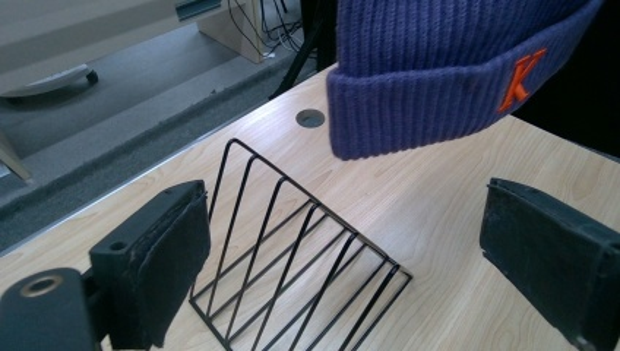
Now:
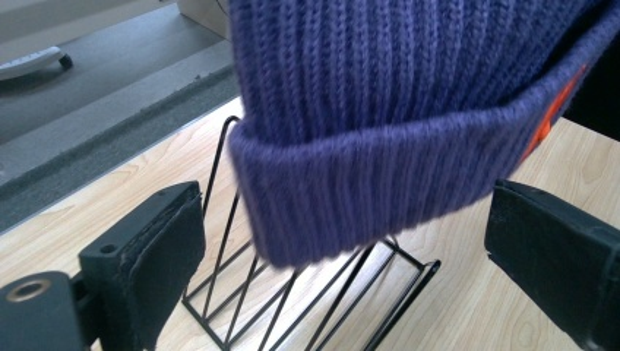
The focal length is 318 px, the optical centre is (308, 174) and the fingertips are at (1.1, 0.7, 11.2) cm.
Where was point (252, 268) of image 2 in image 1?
[246, 277]
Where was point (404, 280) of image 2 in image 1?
[392, 288]
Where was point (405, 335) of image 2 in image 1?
[391, 338]
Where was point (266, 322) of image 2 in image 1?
[259, 324]
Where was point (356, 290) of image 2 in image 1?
[343, 299]
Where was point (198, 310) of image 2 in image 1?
[202, 309]
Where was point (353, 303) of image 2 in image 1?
[340, 311]
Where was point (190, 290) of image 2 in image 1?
[196, 291]
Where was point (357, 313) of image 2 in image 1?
[345, 320]
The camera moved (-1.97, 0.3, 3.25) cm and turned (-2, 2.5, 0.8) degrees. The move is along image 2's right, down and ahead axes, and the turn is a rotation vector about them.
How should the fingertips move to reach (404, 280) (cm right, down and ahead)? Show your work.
Same point in image 1: (392, 288)
Lens distortion: small
With the camera's turn undone = (392, 288) rotated by (2, -2.5, -0.8) degrees = (378, 273)
Shift in x = 378 - 404 = -26 px
Pixels from centre = 378 - 308 = 70 px
Depth = (focal length × move right - pixels from centre × move ahead) / shift = (318 × (-1.97) - 70 × 3.25) / (-26) = (-626.46 - 227.5) / (-26) = -853.96 / (-26) = 32.8 cm
Right of the camera = (x - centre x) × depth / focal length = (404 - 308) × 32.8 / 318 = 9.9 cm
Down from the camera = (y - centre y) × depth / focal length = (280 - 174) × 32.8 / 318 = 10.9 cm
Offset = (right, down, depth) - fingertips = (9.9, 10.9, 32.8) - (1.1, 0.7, 11.2) = (8.8, 10.2, 21.6) cm
Would the fingertips close on that exact spot? no
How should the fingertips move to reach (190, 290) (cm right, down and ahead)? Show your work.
Same point in image 1: (196, 291)
Lens distortion: small
With the camera's turn undone = (196, 291) rotated by (2, -2.5, -0.8) degrees = (183, 282)
Shift in y = 282 - 290 = -8 px, too small to triangulate
Depth by eye ≈ 31.0 cm
Right of the camera = (x - centre x) × depth / focal length = (190 - 308) × 31.0 / 318 = -11.5 cm
Down from the camera = (y - centre y) × depth / focal length = (290 - 174) × 31.0 / 318 = 11.3 cm
Offset = (right, down, depth) - fingertips = (-11.5, 11.3, 31.0) - (1.1, 0.7, 11.2) = (-12.6, 10.6, 19.8) cm
Would the fingertips close on that exact spot? no
